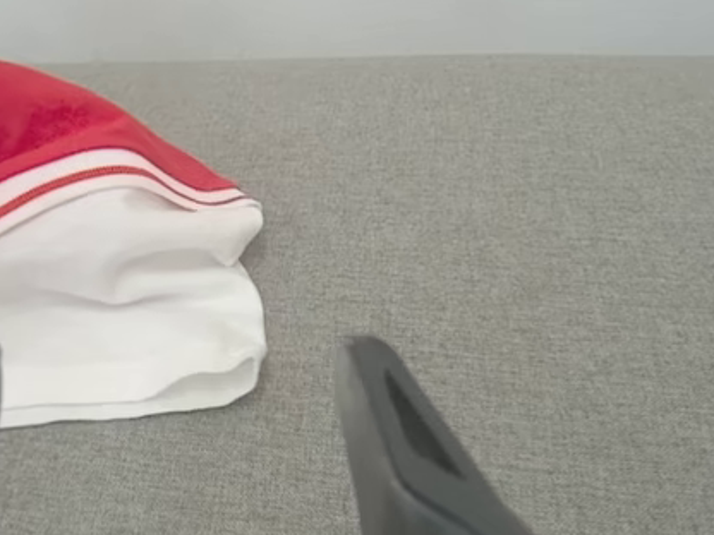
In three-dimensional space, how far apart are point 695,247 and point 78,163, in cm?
19.7
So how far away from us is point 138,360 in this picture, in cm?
23.5
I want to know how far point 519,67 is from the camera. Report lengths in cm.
41.7
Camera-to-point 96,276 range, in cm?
24.5
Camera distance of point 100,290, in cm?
24.7
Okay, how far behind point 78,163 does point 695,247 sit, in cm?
4.6
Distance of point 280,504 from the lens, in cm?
20.8
